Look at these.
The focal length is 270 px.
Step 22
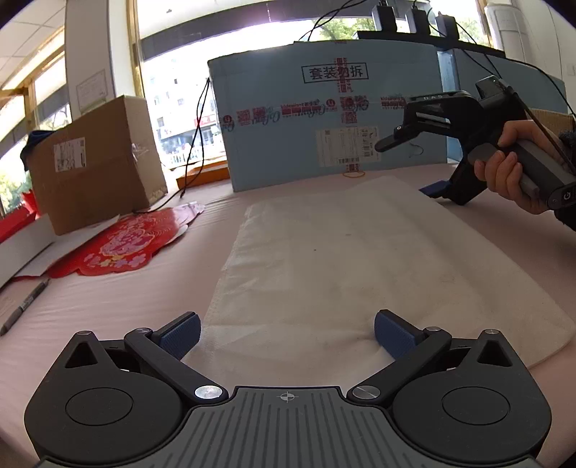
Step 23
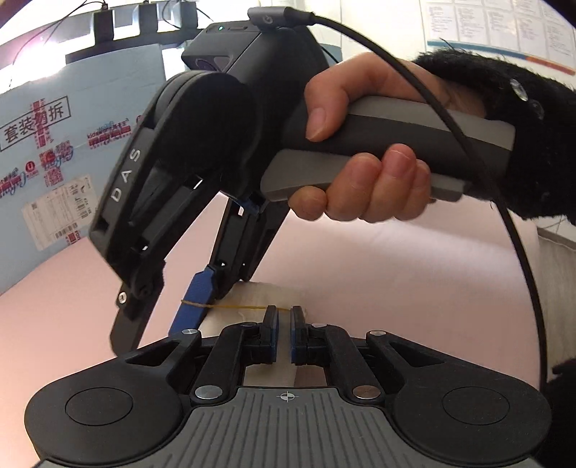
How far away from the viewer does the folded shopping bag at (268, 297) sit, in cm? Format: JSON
{"result_cm": 16.7}
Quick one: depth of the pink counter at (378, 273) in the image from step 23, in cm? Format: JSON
{"result_cm": 20.9}
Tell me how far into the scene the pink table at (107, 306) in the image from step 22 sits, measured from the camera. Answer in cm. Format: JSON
{"result_cm": 21.7}
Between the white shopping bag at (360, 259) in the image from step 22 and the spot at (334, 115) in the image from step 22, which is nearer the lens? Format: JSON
{"result": "white shopping bag at (360, 259) in the image from step 22"}
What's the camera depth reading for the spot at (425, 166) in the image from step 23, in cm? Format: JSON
{"result_cm": 9.2}
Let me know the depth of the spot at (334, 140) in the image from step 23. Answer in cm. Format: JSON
{"result_cm": 10.4}
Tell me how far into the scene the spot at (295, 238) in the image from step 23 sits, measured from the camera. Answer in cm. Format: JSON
{"result_cm": 26.9}
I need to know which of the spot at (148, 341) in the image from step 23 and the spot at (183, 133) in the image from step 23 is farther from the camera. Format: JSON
{"result": "spot at (148, 341) in the image from step 23"}
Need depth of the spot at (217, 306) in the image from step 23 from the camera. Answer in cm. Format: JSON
{"result_cm": 15.8}
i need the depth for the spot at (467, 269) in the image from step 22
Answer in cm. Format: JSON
{"result_cm": 17.9}
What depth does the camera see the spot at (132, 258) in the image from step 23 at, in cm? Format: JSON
{"result_cm": 9.3}
